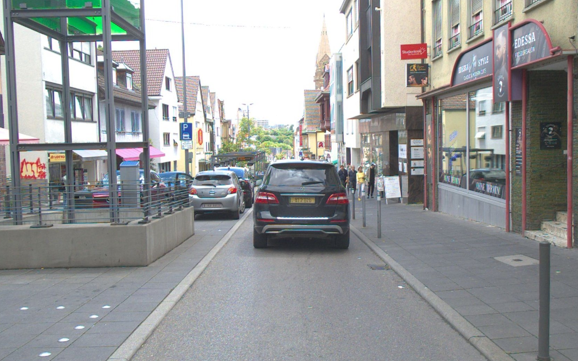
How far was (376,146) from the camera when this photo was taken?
29.0 metres

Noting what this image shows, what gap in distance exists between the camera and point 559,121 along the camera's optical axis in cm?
1084

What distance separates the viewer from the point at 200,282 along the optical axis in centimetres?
772

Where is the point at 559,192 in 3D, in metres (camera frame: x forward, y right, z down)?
(10.89, 5.28, 0.22)

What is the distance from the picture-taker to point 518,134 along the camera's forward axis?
11.6 metres

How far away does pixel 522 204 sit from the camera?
11471 mm

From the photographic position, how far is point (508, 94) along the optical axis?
1102cm

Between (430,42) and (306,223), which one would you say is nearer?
(306,223)

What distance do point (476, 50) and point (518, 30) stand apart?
2.32 meters

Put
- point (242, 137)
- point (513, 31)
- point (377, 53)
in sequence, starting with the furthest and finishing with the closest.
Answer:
point (242, 137), point (377, 53), point (513, 31)

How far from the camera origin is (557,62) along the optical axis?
971 cm

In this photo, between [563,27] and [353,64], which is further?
[353,64]

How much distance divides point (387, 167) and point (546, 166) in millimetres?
17255

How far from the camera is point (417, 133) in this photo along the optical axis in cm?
2187

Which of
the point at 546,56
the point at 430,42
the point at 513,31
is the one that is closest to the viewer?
the point at 546,56

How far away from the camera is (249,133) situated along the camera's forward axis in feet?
190

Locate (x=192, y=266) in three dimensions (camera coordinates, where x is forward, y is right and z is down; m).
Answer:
(8.82, -1.50, 1.28)

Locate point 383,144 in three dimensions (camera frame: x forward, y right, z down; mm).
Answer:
(27326, 4623, -1679)

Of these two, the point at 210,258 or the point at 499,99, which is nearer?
the point at 210,258

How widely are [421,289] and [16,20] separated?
8.07 metres

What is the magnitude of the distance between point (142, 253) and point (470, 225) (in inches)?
317

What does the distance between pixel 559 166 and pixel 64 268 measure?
360 inches

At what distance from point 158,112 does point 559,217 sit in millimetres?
45738
